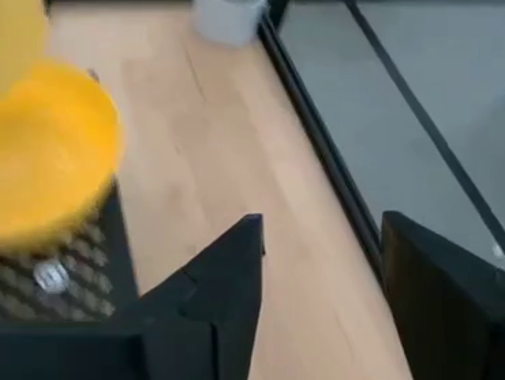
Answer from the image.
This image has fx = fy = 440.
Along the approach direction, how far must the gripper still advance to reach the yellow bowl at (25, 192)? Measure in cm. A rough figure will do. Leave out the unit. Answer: 13
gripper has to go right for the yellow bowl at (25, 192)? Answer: No
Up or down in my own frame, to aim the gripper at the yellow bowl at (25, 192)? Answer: down
